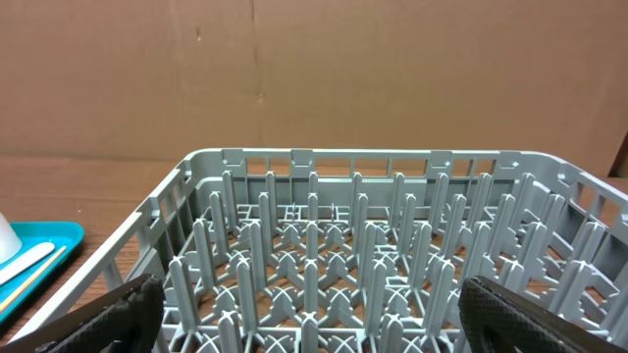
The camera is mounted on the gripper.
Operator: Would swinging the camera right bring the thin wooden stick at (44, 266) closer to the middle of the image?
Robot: No.
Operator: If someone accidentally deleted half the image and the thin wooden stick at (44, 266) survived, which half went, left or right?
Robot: Right.
